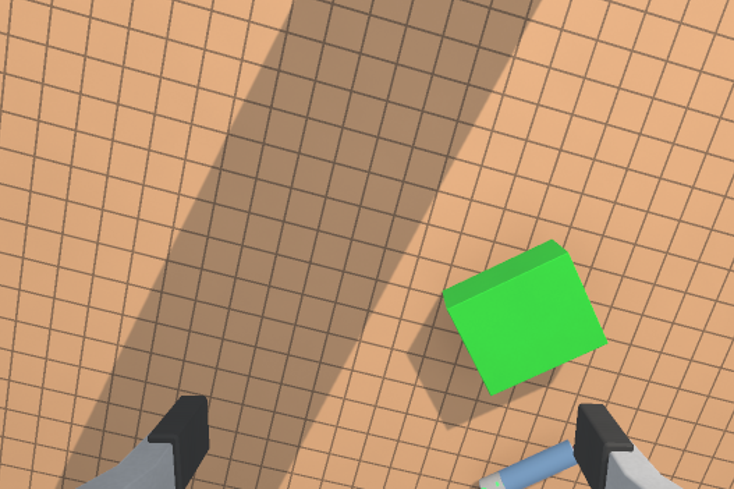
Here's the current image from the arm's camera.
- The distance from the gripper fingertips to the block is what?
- 3.8 in.
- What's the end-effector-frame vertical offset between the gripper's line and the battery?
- 3.2 in down.
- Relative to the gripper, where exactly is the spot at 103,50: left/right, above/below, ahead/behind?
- 4.3 in left; 3.6 in up; 4.0 in forward.
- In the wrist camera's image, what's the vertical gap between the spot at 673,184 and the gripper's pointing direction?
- 1.6 in up.
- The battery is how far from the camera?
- 8.9 in.
